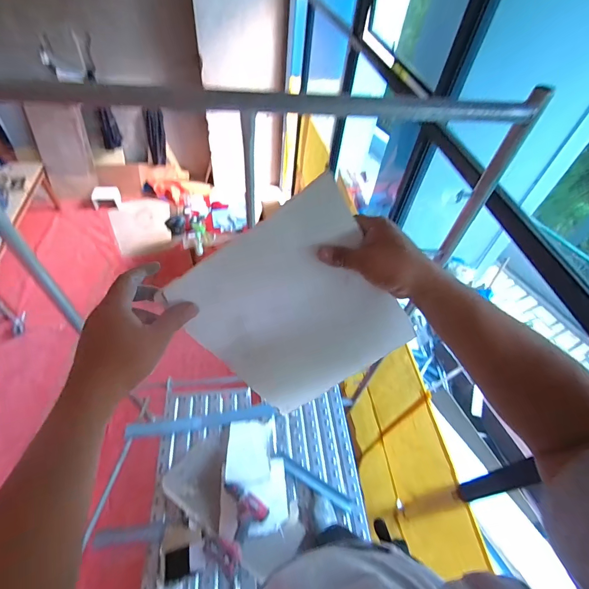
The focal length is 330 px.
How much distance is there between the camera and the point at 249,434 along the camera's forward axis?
4.448 ft

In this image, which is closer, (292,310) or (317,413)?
(292,310)

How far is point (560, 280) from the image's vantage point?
1.004 meters

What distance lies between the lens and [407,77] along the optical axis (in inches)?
85.36

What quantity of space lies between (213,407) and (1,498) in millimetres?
1214

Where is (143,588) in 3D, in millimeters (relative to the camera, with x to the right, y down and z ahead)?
(-500, 975, 1083)

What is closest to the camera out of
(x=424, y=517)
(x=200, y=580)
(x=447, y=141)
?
(x=200, y=580)

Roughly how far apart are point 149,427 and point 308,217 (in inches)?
53.06

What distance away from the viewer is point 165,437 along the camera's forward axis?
1.353m

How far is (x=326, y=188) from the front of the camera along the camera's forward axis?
34.1 cm

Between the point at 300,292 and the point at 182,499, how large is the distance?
1.183 m

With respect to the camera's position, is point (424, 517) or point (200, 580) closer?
point (200, 580)

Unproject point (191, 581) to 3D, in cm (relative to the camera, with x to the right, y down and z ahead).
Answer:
(-34.3, 95.7, 108.9)

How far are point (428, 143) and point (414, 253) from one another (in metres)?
1.651

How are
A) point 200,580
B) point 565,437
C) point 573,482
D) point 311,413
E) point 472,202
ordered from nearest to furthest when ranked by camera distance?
point 573,482, point 565,437, point 472,202, point 200,580, point 311,413

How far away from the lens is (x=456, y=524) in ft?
5.291

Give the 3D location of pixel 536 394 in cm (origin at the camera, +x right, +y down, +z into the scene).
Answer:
(23.6, 9.7, 31.8)

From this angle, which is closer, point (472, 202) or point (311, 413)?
point (472, 202)

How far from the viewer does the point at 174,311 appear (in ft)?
1.137

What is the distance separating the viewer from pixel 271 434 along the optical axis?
1.383 metres

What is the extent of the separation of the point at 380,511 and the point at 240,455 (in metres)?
1.652

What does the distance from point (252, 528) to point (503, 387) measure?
43.01 inches

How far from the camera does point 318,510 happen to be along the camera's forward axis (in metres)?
1.205
